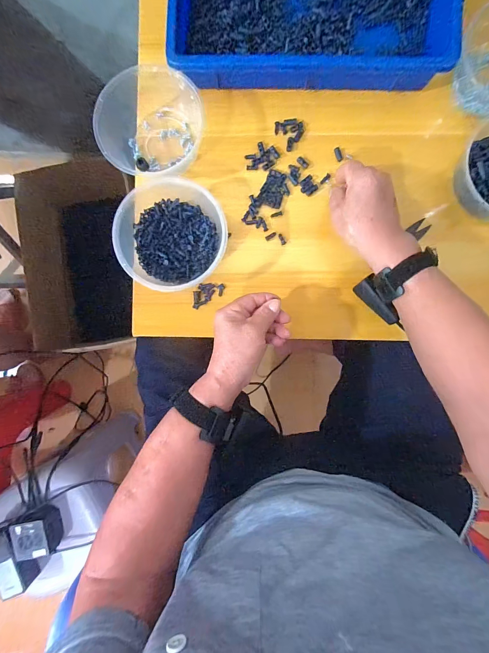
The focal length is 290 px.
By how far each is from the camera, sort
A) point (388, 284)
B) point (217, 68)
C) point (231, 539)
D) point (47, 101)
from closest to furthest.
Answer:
point (231, 539), point (388, 284), point (217, 68), point (47, 101)

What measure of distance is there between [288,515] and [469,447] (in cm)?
18.8

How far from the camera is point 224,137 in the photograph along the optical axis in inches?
16.50

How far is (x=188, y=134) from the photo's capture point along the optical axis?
0.421 metres

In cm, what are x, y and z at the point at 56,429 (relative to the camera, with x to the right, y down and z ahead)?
(-65.5, 35.9, 100.8)

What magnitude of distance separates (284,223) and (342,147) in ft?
0.433

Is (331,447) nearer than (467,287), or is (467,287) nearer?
(331,447)

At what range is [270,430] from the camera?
46.6cm

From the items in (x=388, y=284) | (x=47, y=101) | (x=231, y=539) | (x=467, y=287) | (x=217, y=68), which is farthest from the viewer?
(x=47, y=101)

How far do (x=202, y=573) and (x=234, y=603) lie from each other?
38 millimetres

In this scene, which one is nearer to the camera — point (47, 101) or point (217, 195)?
point (217, 195)

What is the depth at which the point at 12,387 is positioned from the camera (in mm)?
948

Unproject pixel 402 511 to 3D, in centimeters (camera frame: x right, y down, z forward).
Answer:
(16.2, 18.9, 29.6)

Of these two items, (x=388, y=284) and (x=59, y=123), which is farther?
(x=59, y=123)

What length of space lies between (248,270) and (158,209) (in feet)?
0.492

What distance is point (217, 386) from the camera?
0.317 m

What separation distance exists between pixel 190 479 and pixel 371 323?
29.5cm

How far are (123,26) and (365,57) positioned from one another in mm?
450

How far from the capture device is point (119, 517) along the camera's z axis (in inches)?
10.87

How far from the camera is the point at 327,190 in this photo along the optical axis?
0.407 meters

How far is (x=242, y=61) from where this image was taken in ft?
1.291

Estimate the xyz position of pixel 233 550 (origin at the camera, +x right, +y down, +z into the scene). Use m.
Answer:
(-0.010, 0.203, 0.262)

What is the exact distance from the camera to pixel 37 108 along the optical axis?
2.786 feet
